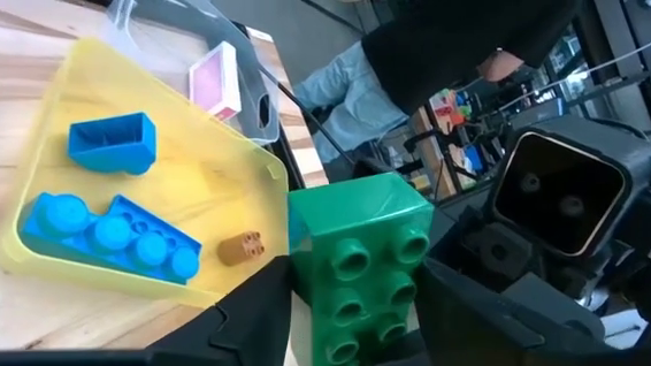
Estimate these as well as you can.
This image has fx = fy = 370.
Operator: The chunky blue brick seen at column 110, row 142 lands on which side, right or left, if the image is flipped top-to-bottom?
Robot: Left
Operator: Compared with the green brick seen at column 361, row 219, does the chunky blue brick seen at column 110, row 142 need the focus ring turned more toward minimum focus?
Robot: No
Operator: In a coordinate system for this image where y increases upward, would the green brick seen at column 361, row 219 get a lower y value than the chunky blue brick seen at column 110, row 142?
Robot: Yes
Operator: To guide a person at the camera from the chunky blue brick seen at column 110, row 142 to the green brick seen at column 361, row 219, do I say go left or right?
Robot: Right
Operator: In a Cartesian frame with y pointing up over the image, would subtracting the y of the pink card seen at column 213, row 73 from the y of the green brick seen at column 361, row 219 give a negative or positive number?
Robot: Negative
Operator: Does a band rising from the image's bottom edge touch the pink card seen at column 213, row 73 before it touches the chunky blue brick seen at column 110, row 142?
Robot: No
